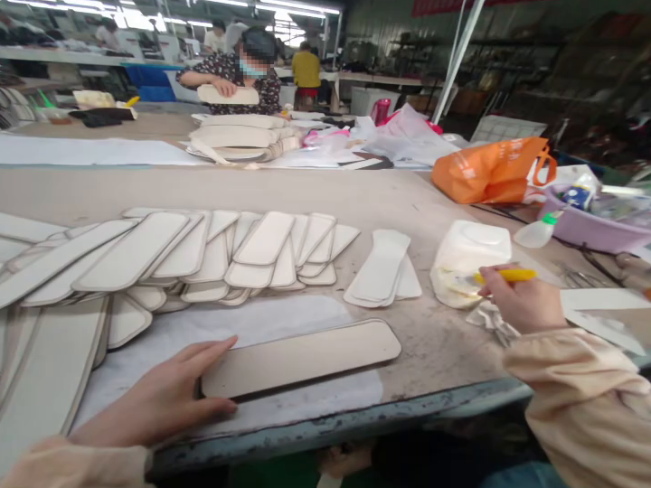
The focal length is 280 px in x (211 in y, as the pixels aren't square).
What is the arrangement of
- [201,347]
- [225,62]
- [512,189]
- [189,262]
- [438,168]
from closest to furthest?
1. [201,347]
2. [189,262]
3. [512,189]
4. [438,168]
5. [225,62]

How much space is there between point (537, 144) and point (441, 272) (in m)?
0.649

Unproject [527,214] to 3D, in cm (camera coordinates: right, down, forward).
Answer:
(61.3, -11.8, 83.1)

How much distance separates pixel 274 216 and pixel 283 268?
22.0cm

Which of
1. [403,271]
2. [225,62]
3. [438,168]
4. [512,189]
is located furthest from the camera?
[225,62]

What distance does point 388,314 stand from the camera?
0.456 m

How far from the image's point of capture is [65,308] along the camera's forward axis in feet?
1.188

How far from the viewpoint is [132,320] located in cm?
38.1

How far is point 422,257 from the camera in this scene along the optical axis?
60.5cm

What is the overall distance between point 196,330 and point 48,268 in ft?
0.759

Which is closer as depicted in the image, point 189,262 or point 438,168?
point 189,262

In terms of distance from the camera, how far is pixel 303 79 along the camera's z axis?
4.585 m

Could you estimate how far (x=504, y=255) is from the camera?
455 millimetres

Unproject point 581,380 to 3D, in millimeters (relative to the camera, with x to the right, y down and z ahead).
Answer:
(231, 164, 242)

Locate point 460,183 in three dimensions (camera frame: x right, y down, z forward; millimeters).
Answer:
(404, -239, 827)

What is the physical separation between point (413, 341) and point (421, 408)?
0.352 feet

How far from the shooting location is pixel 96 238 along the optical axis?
0.465m

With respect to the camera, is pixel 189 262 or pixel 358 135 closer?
pixel 189 262

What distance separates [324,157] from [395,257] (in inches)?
29.38

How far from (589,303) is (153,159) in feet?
4.104

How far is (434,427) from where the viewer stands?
0.728 metres

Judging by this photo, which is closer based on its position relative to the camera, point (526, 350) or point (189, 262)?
point (526, 350)

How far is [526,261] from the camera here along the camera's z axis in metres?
0.620
